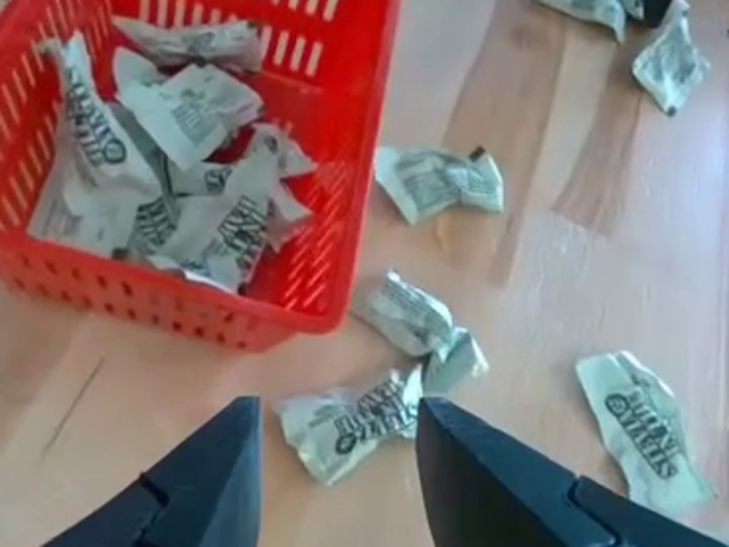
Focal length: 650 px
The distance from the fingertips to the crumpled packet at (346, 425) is 9.7 centimetres.
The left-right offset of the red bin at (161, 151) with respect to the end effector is 5.5 centimetres left.
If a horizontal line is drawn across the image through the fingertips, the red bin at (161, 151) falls above it.
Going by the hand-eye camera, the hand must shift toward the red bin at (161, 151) up.
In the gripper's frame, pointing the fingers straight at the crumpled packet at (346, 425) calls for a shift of 0.7 centimetres right and 4.7 centimetres down.
